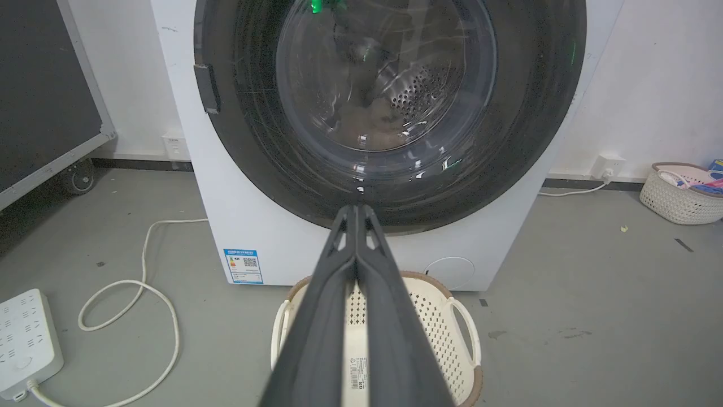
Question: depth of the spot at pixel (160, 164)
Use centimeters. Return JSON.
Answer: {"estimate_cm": 109.2}

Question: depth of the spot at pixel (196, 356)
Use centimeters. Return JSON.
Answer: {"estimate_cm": 52.9}

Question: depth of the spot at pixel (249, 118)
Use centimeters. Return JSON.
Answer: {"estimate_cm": 39.7}

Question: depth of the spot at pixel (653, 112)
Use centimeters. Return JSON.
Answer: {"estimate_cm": 97.2}

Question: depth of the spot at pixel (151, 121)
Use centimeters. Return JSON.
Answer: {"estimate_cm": 99.7}

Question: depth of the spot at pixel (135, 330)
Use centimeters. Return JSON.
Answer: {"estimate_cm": 56.2}

